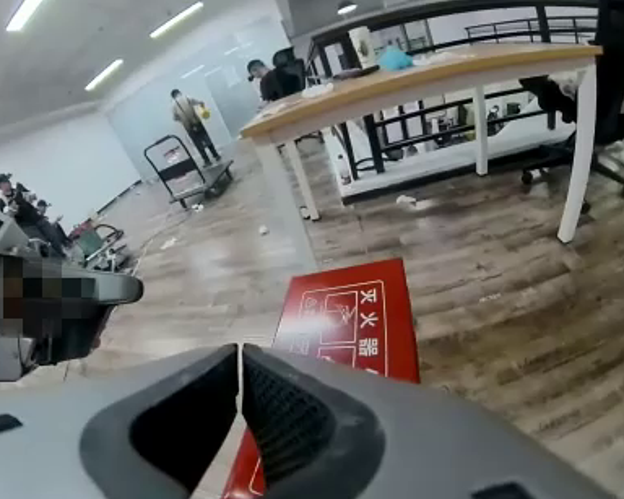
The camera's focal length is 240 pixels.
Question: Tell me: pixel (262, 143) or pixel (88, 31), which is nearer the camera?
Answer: Pixel (262, 143).

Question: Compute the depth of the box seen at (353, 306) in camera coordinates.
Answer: 1.2 ft.

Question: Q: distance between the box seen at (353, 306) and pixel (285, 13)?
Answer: 18.5 ft.

